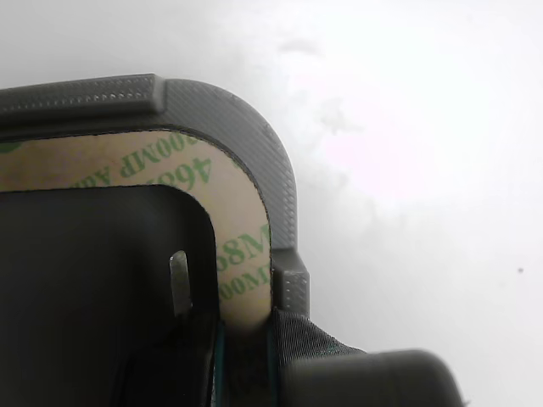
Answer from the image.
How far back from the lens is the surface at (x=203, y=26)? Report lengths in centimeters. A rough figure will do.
19 centimeters.

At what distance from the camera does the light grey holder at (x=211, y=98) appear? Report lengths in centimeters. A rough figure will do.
14 centimeters.

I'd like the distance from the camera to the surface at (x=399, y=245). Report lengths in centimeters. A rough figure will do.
21 centimeters.

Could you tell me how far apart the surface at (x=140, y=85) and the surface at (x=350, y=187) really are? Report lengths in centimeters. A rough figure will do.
10 centimeters.

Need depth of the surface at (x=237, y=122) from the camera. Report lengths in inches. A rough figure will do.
6 inches.

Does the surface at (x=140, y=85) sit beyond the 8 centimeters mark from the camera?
Yes.

